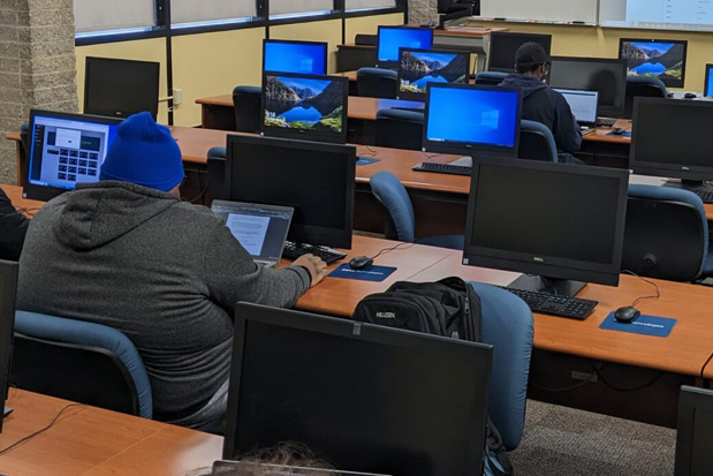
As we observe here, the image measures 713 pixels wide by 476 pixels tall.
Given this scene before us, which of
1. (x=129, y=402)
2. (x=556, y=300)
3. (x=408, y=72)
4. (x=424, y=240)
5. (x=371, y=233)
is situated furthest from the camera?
(x=408, y=72)

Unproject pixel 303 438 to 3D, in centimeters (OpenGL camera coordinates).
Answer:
(-10, -38, -212)

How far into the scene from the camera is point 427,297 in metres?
2.77

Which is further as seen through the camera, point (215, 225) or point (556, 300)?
point (556, 300)

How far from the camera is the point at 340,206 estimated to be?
4105mm

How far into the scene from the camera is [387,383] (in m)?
2.04

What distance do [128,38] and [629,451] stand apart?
5.62m

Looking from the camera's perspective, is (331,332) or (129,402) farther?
(129,402)

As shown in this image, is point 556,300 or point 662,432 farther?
point 662,432

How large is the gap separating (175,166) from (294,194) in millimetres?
1091

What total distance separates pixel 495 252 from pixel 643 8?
850cm

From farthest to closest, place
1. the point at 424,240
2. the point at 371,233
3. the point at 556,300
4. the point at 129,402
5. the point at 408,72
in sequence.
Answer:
1. the point at 408,72
2. the point at 371,233
3. the point at 424,240
4. the point at 556,300
5. the point at 129,402

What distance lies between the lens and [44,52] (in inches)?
285

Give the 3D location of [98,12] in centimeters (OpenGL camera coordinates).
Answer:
(-194, 169, -823)

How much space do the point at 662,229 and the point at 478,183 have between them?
1185mm

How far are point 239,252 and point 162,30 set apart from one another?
6218 mm

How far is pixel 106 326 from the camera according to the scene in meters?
2.79

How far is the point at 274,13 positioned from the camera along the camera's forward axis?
10.3 meters

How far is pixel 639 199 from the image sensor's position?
4596mm

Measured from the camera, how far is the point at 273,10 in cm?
1032

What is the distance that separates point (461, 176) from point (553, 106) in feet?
3.97

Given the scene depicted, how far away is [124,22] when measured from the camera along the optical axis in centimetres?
853

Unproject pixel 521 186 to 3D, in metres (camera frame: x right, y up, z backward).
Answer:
(0.55, 0.17, -3.74)
